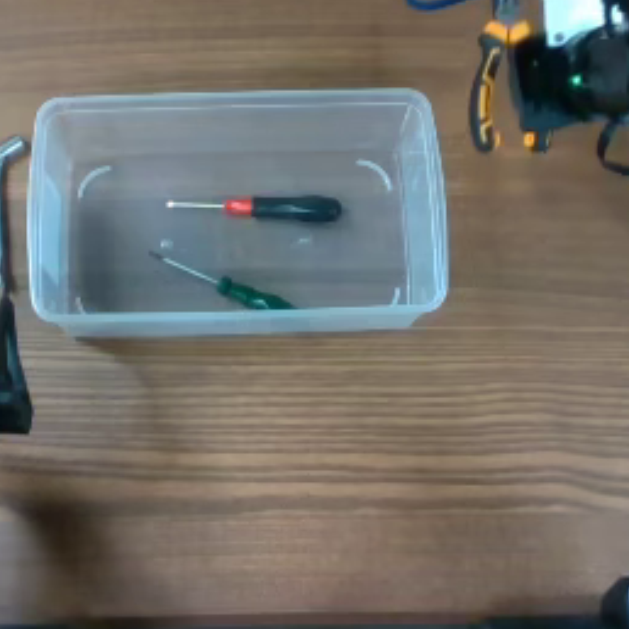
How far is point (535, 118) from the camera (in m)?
0.77
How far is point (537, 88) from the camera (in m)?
0.77
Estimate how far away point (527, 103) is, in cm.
76.9
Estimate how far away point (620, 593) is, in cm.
70.9
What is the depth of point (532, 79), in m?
0.77
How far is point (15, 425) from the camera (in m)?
0.73
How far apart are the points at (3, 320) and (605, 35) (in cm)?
43.0
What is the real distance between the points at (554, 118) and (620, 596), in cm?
32.0
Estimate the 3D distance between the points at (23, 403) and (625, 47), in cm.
42.2
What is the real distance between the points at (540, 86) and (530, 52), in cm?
2.4
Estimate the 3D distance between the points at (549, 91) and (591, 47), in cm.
5.6
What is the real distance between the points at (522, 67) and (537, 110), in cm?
3.2
